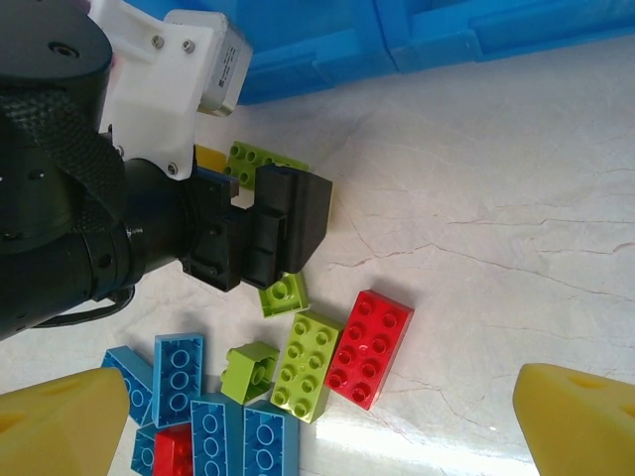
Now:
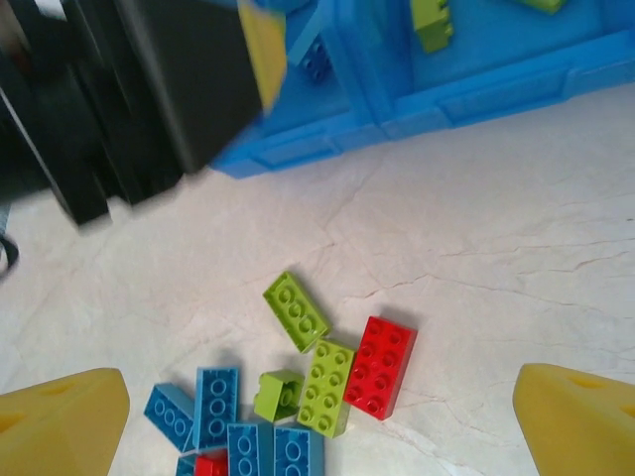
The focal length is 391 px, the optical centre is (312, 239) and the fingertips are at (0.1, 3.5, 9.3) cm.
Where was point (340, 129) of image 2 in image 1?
[336, 52]
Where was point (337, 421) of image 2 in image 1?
[316, 406]
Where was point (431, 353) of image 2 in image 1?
[428, 336]
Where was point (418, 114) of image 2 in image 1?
[443, 37]
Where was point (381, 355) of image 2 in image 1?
[371, 339]
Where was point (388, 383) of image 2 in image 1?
[378, 370]
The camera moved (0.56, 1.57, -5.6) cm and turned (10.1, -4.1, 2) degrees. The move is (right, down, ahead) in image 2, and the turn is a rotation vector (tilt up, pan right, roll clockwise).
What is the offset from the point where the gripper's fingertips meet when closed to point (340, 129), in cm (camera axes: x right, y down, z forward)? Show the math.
Match in image 1: (336, 52)
Lens distortion: small
Corrected for the turn = (336, 52) rotated by (-10.1, 4.1, -2) degrees = (357, 129)
Disparity in x = 357 − 340 = 17 px
Pixels from centre = 357 − 312 = 45 px
Depth = (focal length × move right − pixels from centre × move ahead) ÷ disparity = (391 × 0.56 − 45 × (-5.6)) ÷ 17 = (218.96 − (-252)) ÷ 17 = 470.96 ÷ 17 = 27.7 cm
Right of the camera = (x − centre x) × depth ÷ focal length = (340 − 312) × 27.7 ÷ 391 = 2.0 cm
Down from the camera = (y − centre y) × depth ÷ focal length = (129 − 239) × 27.7 ÷ 391 = -7.8 cm
From the fingertips = (right, down, depth) − fingertips = (2.0, -7.8, 27.7) − (0.1, 3.5, 9.3) = (1.9, -11.3, 18.4) cm
Is that point where the fingertips would close? no
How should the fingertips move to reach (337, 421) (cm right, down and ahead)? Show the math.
Match in image 1: (316, 406)
Lens distortion: small
Corrected for the turn = (316, 406) rotated by (-10.1, 4.1, -2) degrees = (354, 495)
Disparity in y = 495 − 421 = 74 px
Pixels from centre = 495 − 239 = 256 px
Depth = (focal length × move down − pixels from centre × move ahead) ÷ disparity = (391 × 1.57 − 256 × (-5.6)) ÷ 74 = (613.87 − (-1433.6)) ÷ 74 = 2047.47 ÷ 74 = 27.7 cm
Right of the camera ≈ 1.8 cm
Down from the camera ≈ 13.0 cm
From the fingertips = (right, down, depth) − fingertips = (1.8, 13.0, 27.7) − (0.1, 3.5, 9.3) = (1.7, 9.5, 18.4) cm
Is that point where the fingertips would close? no
